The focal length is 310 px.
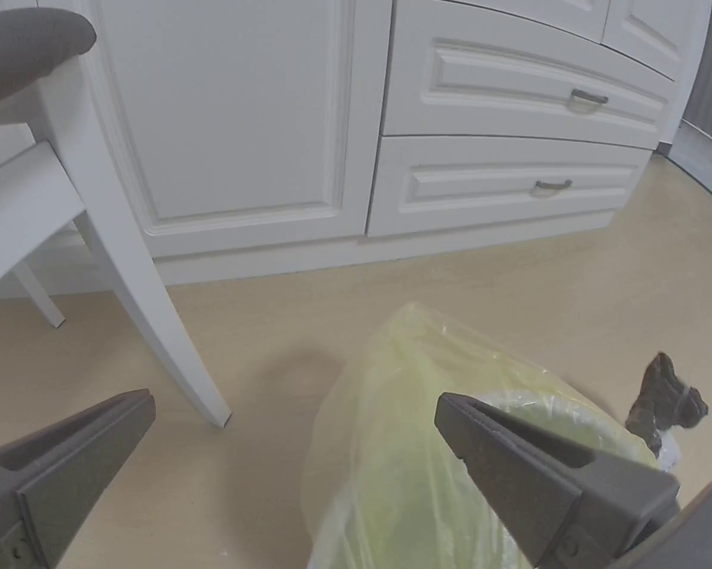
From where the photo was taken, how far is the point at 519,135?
458 millimetres

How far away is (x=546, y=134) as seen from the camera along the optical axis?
1.551ft

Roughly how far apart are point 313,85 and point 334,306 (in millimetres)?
344

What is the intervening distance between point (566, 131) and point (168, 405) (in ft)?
2.592

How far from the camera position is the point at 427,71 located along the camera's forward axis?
342 mm

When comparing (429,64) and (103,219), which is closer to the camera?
(103,219)

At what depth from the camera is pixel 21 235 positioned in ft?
0.263

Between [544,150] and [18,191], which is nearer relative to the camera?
[18,191]

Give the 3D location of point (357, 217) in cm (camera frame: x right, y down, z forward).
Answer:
(0.4, -10.7, 49.5)

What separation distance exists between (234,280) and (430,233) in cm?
37.6

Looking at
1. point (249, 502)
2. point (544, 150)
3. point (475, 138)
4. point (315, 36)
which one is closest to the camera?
point (315, 36)

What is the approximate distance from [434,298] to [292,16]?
1.587 feet

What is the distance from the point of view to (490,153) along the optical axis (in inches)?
18.57

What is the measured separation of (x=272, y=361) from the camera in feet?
1.463

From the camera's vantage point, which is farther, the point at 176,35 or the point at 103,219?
the point at 176,35

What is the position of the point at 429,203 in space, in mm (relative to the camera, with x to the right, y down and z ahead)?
(128, -134, 518)

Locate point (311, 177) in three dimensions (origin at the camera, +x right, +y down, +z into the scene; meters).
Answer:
(-0.059, -0.150, 0.413)

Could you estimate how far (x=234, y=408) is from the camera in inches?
15.36

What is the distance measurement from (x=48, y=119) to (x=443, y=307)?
56.4 cm

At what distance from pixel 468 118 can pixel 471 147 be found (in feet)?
0.170

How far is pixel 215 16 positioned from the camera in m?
0.224

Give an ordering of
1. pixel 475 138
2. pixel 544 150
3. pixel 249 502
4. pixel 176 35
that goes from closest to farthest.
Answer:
pixel 176 35 → pixel 249 502 → pixel 475 138 → pixel 544 150

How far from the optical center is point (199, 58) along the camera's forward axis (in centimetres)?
25.2
